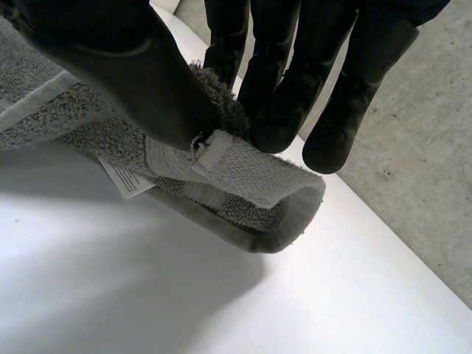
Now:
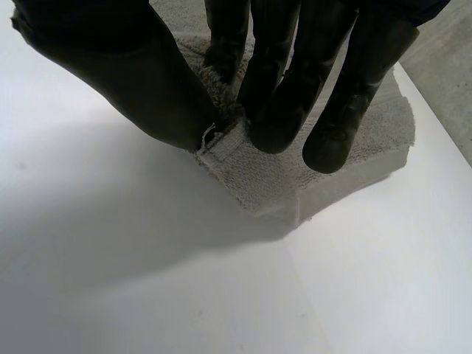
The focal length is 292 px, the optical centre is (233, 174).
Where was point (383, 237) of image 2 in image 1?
[316, 315]
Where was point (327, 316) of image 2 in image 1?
out of view
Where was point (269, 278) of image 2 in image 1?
out of view
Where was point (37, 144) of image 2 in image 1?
out of view
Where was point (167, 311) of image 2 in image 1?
out of view
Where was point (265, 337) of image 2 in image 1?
out of view
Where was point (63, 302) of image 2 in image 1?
out of view
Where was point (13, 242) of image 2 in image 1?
out of view
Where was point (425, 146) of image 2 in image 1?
[333, 205]
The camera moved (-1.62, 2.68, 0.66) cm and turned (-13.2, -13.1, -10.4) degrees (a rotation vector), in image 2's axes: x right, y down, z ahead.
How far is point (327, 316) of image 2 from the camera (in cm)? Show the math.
In image 1: out of view, so can't triangulate
Depth by eye ≈ 17.1 cm
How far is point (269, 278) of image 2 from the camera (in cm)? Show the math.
In image 1: out of view, so can't triangulate
Depth by eye ≈ 16.0 cm
